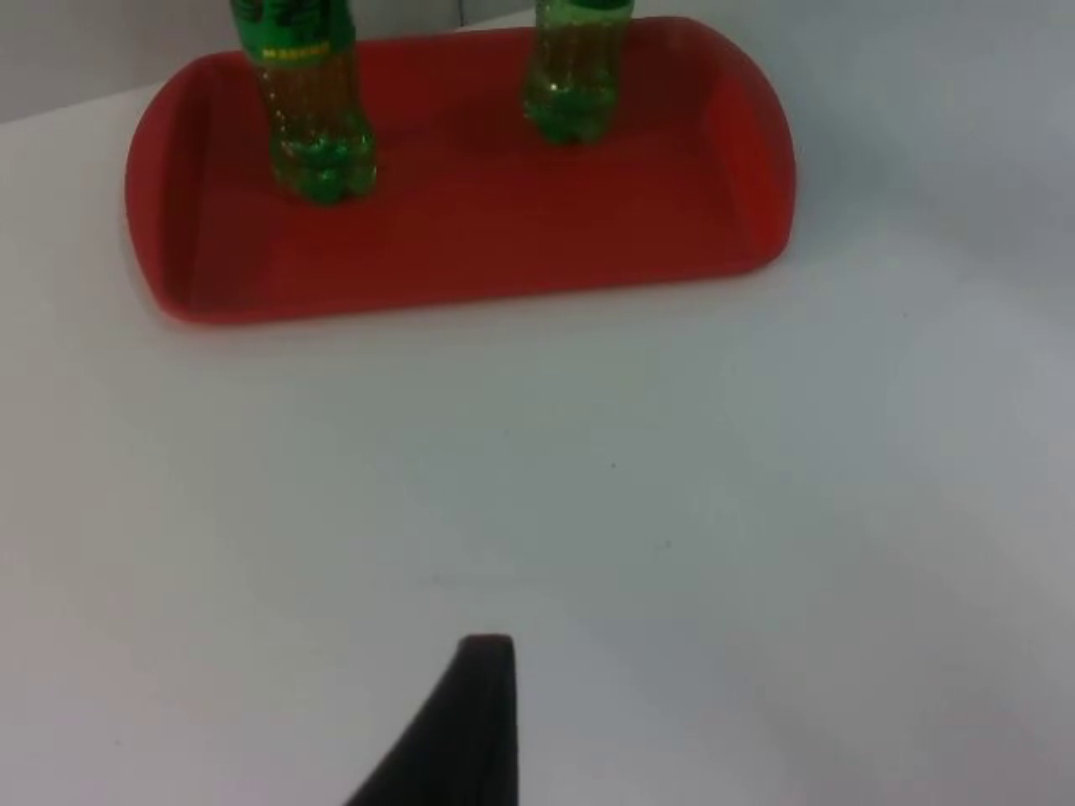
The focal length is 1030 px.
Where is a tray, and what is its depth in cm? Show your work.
Location: (479, 210)
Edge pixels: (125, 198), (788, 136)
Apparent size = √((788 - 125)² + (198 - 136)²) = 666 px
Physical size ≈ 38.0 cm
Depth = focal length · physical size / apparent size = 1030 · 38.0 / 666 = 58.8 cm
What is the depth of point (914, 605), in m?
0.44
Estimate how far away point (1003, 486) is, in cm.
48.1
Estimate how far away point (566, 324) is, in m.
0.55
